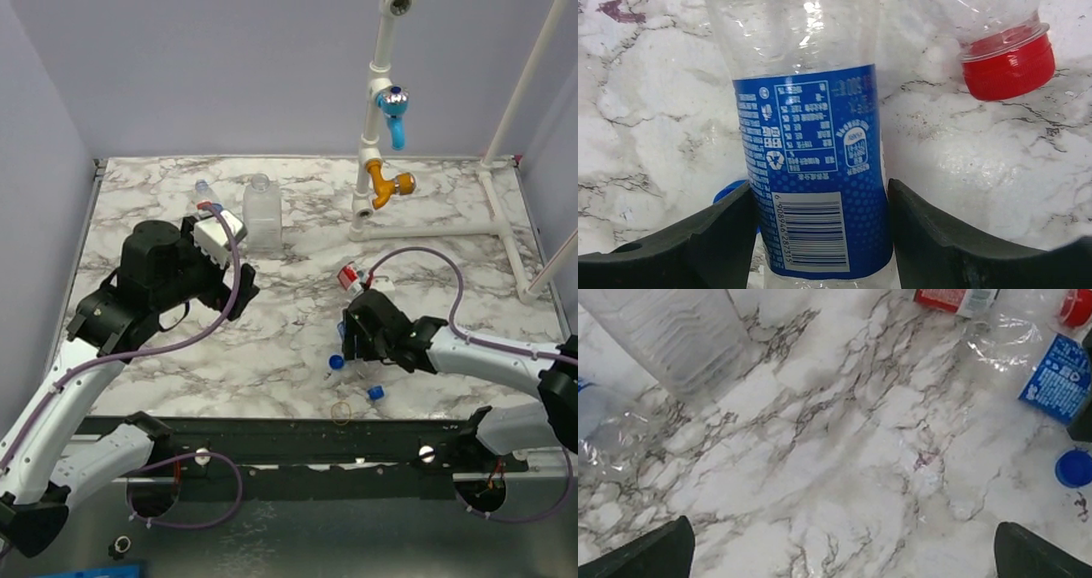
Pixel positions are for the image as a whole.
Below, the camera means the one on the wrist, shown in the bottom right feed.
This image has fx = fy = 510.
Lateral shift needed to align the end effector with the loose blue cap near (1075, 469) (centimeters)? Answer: 17.8 centimeters right.
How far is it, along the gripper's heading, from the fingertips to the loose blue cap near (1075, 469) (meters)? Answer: Approximately 0.186 meters.
